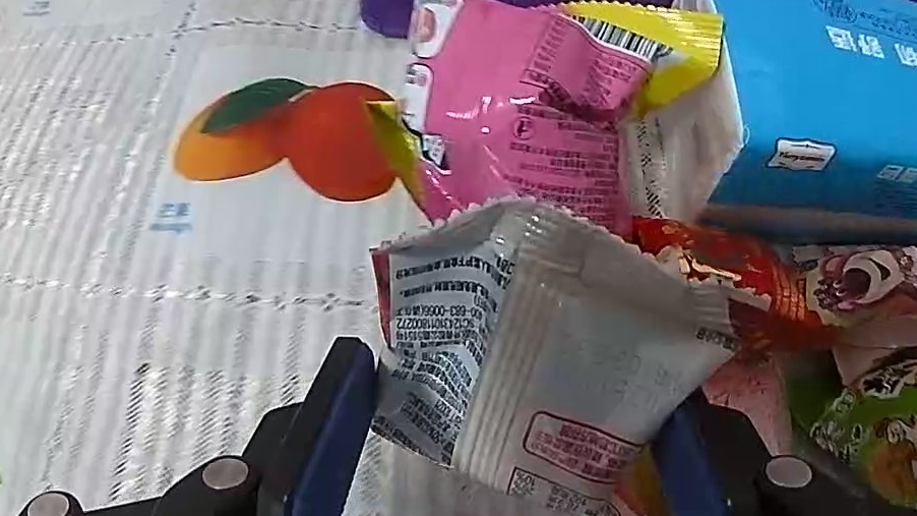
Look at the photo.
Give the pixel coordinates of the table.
(40, 198)
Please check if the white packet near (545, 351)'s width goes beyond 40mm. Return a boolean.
true
